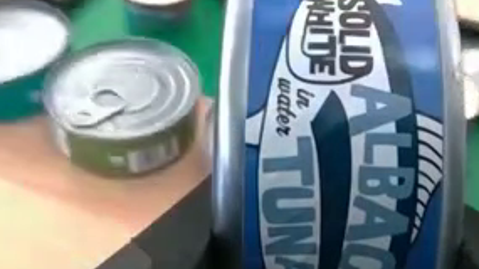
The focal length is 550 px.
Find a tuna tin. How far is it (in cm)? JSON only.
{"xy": [335, 137], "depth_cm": 7.1}
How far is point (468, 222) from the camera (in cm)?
8.1
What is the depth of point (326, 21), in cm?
7.6
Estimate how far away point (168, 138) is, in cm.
28.7
